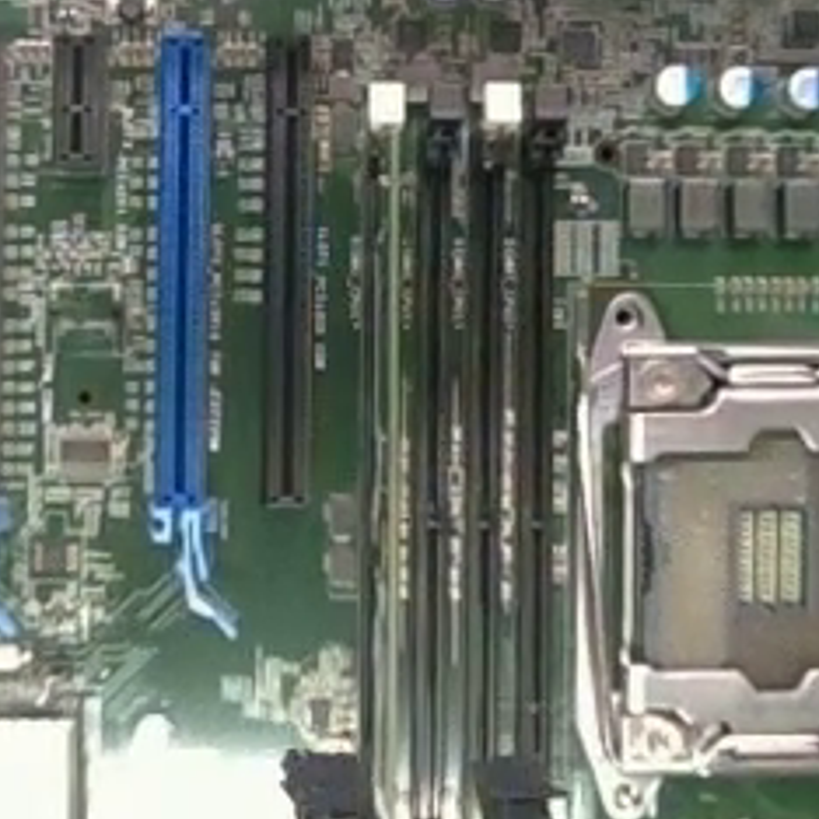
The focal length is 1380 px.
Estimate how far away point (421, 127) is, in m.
0.269
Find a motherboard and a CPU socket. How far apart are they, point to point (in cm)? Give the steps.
Motherboard: at (439, 299), depth ~ 27.2 cm
CPU socket: at (771, 586), depth ~ 27.1 cm
Offset across the image ~ 8.6 cm
Depth offset = 27.2 - 27.1 = 0.1 cm
Total distance = sqrt(offset across the image**2 + depth offset**2) = sqrt(8.6**2 + 0.1**2) = 8.6 cm
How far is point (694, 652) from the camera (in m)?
0.269
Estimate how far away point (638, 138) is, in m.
0.276
